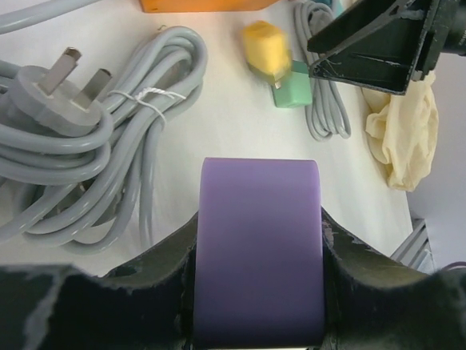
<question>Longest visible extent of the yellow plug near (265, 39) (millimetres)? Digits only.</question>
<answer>59</answer>
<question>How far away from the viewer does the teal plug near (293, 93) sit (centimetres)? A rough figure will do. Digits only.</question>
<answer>35</answer>
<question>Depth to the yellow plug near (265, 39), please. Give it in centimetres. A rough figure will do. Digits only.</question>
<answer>30</answer>
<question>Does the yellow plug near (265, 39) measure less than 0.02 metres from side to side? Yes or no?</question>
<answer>no</answer>
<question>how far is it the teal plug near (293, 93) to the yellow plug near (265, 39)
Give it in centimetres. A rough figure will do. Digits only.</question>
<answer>7</answer>
